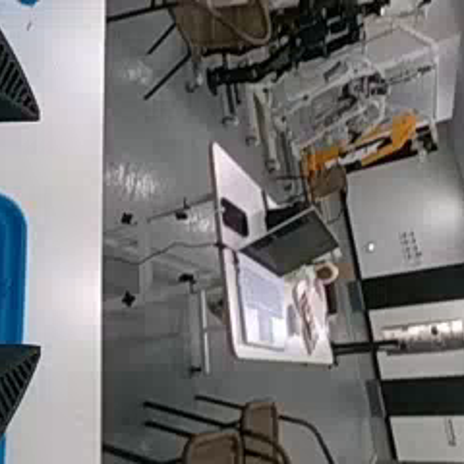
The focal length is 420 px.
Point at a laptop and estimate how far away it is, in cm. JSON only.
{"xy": [298, 240], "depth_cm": 120.6}
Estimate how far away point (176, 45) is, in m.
2.97
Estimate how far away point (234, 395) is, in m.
2.62
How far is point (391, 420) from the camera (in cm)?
846.2
